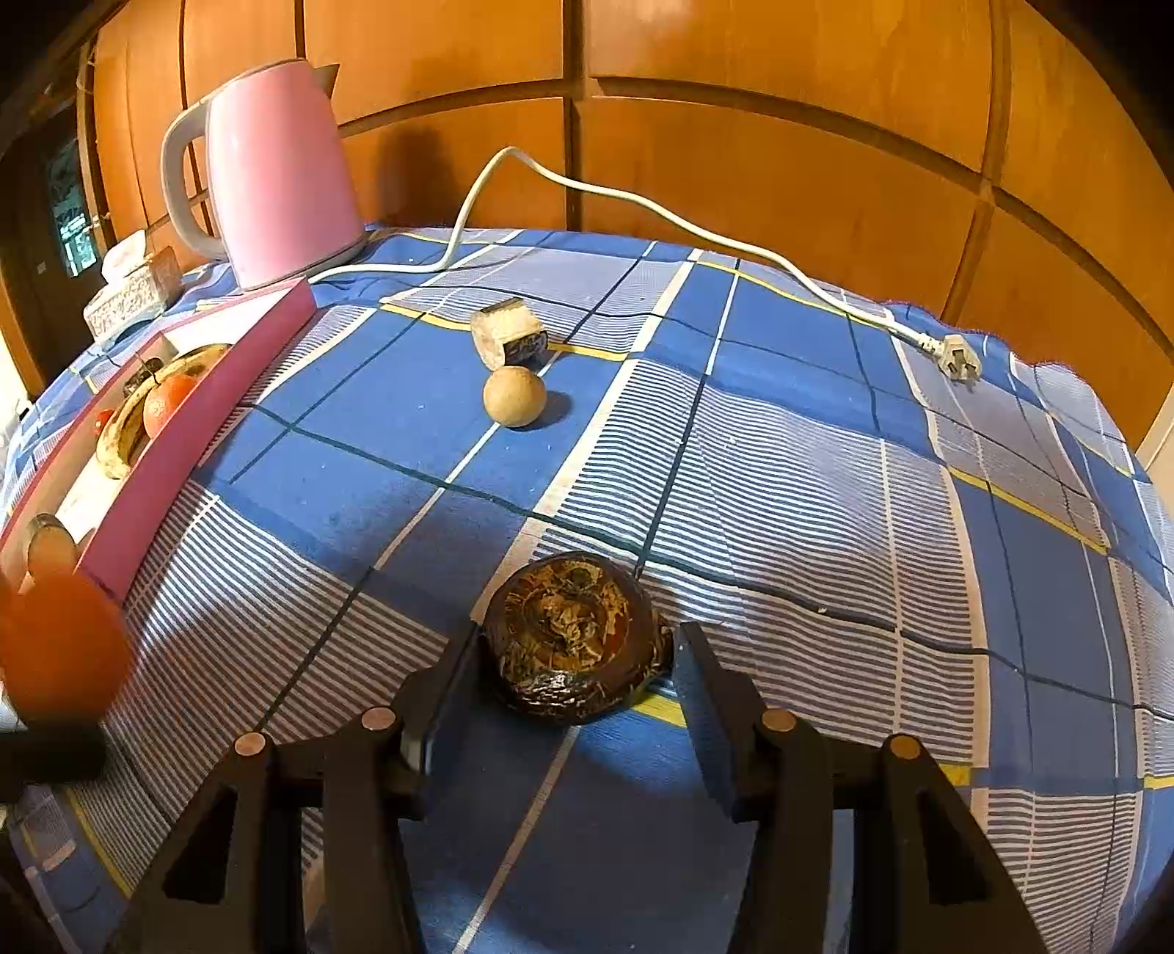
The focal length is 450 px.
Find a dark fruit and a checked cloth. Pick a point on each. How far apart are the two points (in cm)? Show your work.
Dark fruit: pixel (577, 637), depth: about 9.9 cm
Checked cloth: pixel (808, 470), depth: about 16.7 cm
Difference in the image plane: about 10.5 cm
Depth difference = 16.7 - 9.9 = 6.8 cm
Distance = sqrt(difference in the image plane^2 + depth difference^2) = sqrt(10.5^2 + 6.8^2) = 12.5 cm
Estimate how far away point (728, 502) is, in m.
0.157
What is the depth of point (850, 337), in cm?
25.1
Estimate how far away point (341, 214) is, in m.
0.311
